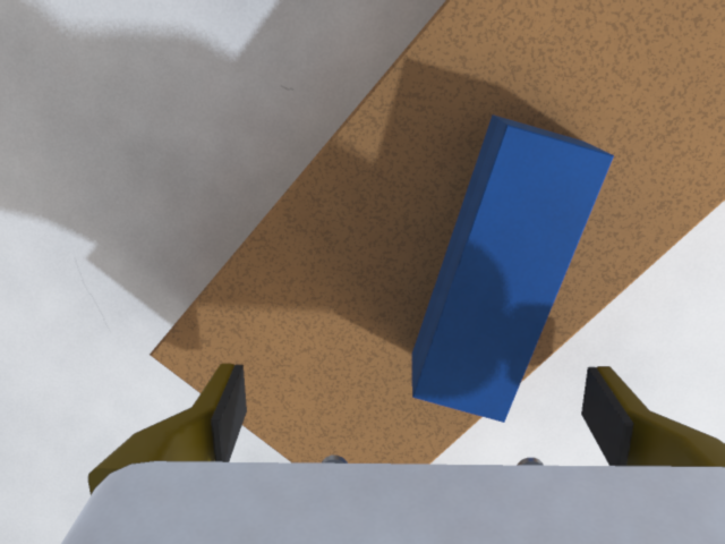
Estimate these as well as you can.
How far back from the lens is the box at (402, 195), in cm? 16.2 centimeters.
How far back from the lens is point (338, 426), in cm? 18.5 centimeters.
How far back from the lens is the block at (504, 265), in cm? 14.1 centimeters.
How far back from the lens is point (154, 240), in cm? 20.9 centimeters.
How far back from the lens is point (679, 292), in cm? 20.2 centimeters.
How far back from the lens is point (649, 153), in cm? 15.4 centimeters.
